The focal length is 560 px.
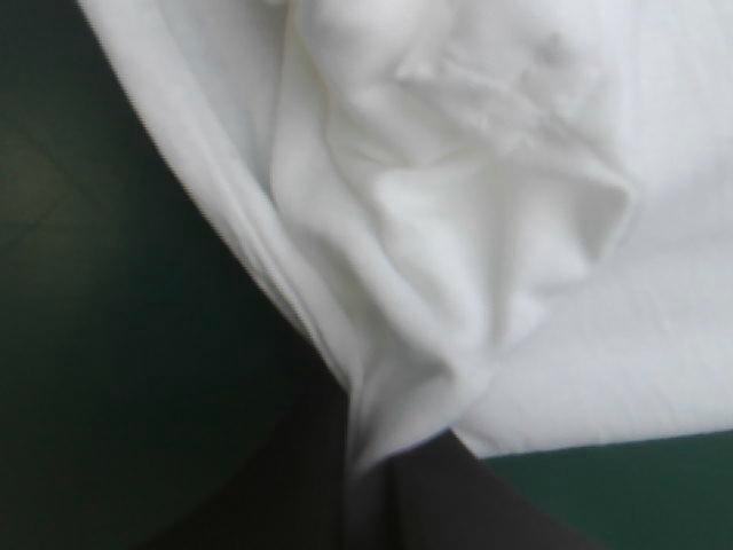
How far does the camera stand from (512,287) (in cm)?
9.9

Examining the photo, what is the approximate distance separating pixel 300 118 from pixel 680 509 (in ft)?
0.39

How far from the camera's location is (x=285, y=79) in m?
0.10

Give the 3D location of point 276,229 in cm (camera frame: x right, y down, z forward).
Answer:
(-1.5, -0.3, 9.9)

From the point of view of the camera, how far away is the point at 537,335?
110 millimetres

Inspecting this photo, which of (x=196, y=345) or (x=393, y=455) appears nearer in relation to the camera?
(x=393, y=455)

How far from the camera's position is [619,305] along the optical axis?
0.367 feet

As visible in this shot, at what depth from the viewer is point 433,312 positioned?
97mm

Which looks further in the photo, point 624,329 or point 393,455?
point 624,329

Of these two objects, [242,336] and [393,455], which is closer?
[393,455]

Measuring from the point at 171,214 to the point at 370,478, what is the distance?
0.185 feet

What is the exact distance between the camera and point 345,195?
96mm

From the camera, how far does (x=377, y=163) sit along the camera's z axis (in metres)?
0.10

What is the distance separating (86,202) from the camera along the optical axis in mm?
101

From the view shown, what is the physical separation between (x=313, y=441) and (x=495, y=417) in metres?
0.05

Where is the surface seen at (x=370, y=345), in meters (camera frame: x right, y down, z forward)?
(0.002, 0.018, 0.100)

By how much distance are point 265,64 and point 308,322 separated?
0.146 ft

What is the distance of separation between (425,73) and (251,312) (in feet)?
0.18

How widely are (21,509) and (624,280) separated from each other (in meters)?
0.13

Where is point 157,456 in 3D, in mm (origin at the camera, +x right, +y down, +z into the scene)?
(-42, 43, 118)

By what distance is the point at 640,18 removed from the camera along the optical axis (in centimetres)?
9.5
